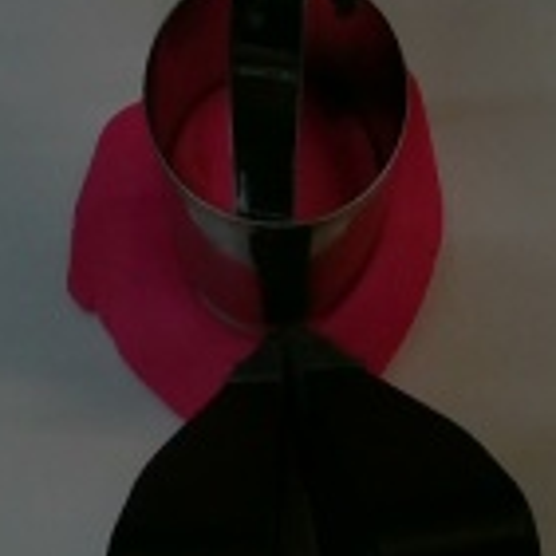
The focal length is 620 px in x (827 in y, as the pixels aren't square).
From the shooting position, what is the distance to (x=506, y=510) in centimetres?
7.4

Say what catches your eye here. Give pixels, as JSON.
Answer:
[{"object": "pink dough", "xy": [124, 230]}]

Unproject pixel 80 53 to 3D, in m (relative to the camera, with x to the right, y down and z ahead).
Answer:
(-0.068, -0.058, 0.211)

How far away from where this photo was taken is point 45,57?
0.211 m

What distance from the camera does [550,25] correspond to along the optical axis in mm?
213

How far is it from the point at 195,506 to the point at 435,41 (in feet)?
0.551

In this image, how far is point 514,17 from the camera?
0.707 ft

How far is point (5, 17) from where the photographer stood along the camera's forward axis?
0.220 metres

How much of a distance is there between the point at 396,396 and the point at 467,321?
6.8 centimetres

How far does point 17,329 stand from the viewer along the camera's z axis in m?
0.169

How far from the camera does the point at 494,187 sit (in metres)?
0.184

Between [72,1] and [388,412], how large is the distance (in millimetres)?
179

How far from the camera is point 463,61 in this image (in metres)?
0.206

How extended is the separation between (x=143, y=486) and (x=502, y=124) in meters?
0.154

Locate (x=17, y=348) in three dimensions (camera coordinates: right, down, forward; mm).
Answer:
(-71, 14, 166)
